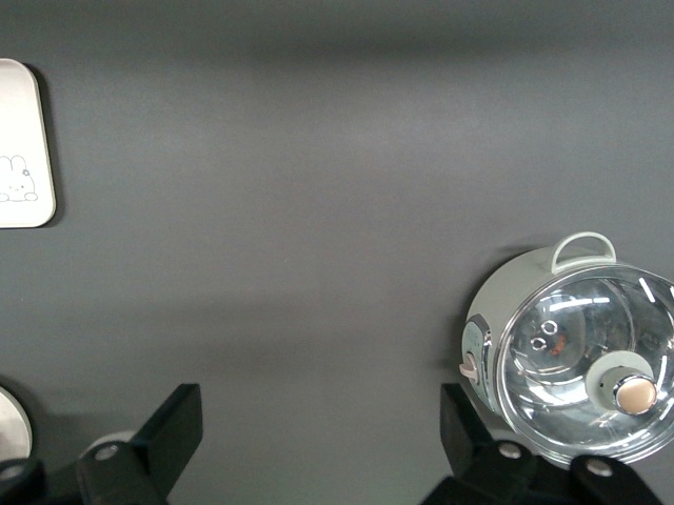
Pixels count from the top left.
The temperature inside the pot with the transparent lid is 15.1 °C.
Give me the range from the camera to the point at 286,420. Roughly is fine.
24 inches
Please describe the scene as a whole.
A plain grey surface fills most of the view, with a pale pot with a transparent lid at the right. A white object with rounded corners and a rabbit drawing is partly visible at the upper left, and a pale rounded object is cut off at the lower left. Two black gripper fingers reach in from the bottom edge.
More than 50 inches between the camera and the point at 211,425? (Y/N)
N
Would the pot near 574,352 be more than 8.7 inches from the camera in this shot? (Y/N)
Y
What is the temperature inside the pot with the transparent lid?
The temperature inside the pot is 15.1 °C.
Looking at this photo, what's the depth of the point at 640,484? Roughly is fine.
4 inches
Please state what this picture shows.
The picture shows a pale electric pot with a clear lid on a grey surface, with black gripper fingers at the lower edge and parts of two white objects at the left edge.
